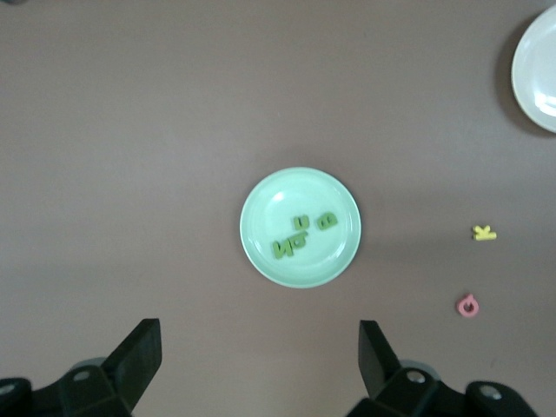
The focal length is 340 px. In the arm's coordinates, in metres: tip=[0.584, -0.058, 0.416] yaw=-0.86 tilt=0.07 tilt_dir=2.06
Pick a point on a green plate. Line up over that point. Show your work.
Green plate: at (300, 221)
Going straight down, the gripper lands at: (291, 230)
Gap right in the image ~ 0.014 m
Gap up in the image ~ 0.015 m
Image right, in the arm's axes = (cos(yaw), sin(yaw)) = (cos(-0.86), sin(-0.86)) = (0.652, -0.758)
Image up, in the arm's axes = (-sin(yaw), cos(yaw)) = (0.758, 0.652)
Move = gap right * image right + gap up * image up = 0.014 * (0.652, -0.758) + 0.015 * (0.758, 0.652) = (0.020, -0.001) m
Target = tip + move = (0.584, -0.058) + (0.020, -0.001) = (0.604, -0.059) m
Length of the move = sqrt(0.020**2 + (-0.001)**2) = 0.02002 m
Lined up to begin with (within 0.02 m)? 0.02002 >= 0.02, so no
